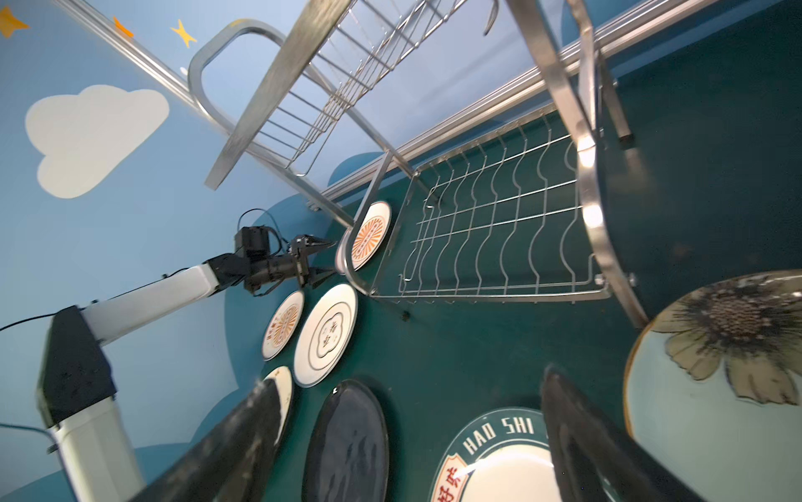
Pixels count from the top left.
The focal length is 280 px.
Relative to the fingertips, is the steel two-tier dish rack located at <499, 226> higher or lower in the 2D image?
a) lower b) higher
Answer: b
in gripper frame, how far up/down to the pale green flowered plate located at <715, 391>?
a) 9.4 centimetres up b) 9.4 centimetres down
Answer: b
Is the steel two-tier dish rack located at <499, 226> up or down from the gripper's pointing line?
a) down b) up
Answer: a
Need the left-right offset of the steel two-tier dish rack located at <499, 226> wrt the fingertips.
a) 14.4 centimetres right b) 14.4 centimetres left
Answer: a
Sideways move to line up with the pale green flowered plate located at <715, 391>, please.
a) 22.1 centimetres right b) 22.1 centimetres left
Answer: a
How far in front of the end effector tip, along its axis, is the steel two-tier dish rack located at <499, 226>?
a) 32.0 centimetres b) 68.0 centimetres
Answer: a
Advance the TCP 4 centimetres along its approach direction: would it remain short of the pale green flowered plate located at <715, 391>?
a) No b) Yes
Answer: b
